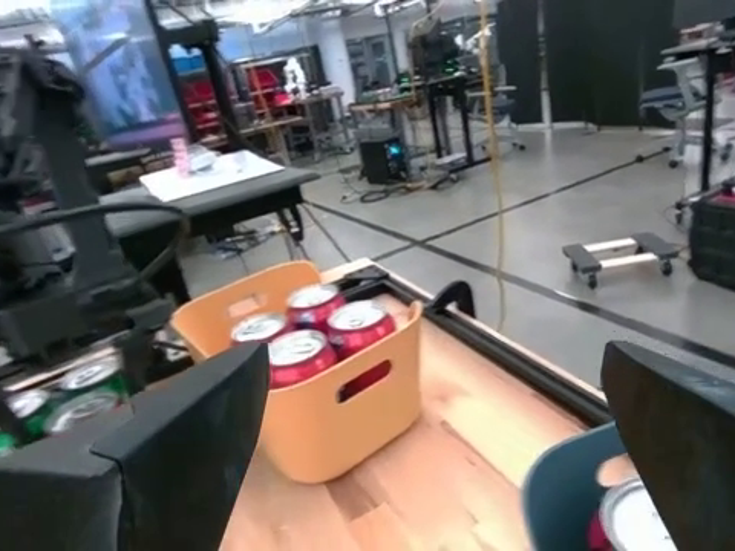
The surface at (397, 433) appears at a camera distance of 0.48 m.
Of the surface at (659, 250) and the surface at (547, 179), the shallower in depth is the surface at (659, 250).
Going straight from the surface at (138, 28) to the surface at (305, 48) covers 4.78 m.
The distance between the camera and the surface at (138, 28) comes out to 0.91 m.
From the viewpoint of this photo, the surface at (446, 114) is 5.07 m away.
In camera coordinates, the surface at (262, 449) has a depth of 0.51 m.
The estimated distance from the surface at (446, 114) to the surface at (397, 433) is 5.00 m.
